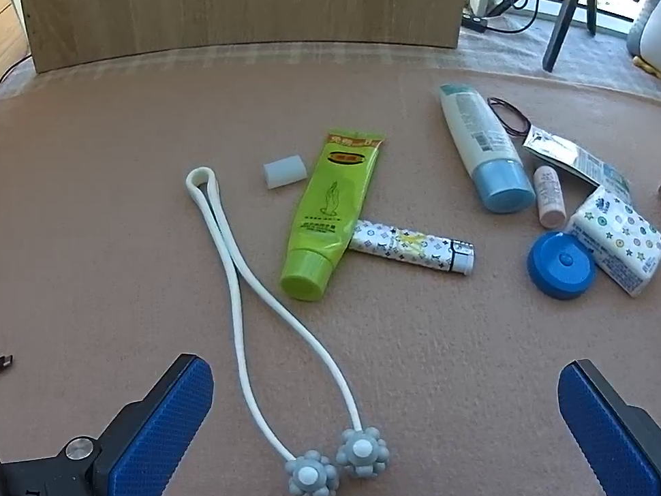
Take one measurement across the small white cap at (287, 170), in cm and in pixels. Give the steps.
Real size ≈ 3.1 cm
Edge pixels: (264, 178), (304, 165)
Apparent size = √((304 − 264)² + (178 − 165)²) = 42 px
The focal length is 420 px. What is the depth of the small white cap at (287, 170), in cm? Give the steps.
Distance from the camera = focal length × real size / apparent size = 420 × 3.1 / 42 = 31.0 cm
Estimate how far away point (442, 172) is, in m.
0.326
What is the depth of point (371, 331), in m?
0.246
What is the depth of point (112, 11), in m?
0.359
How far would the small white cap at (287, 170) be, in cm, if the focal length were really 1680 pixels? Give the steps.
Distance from the camera = focal length × real size / apparent size = 1680 × 3.1 / 42 = 124.0 cm
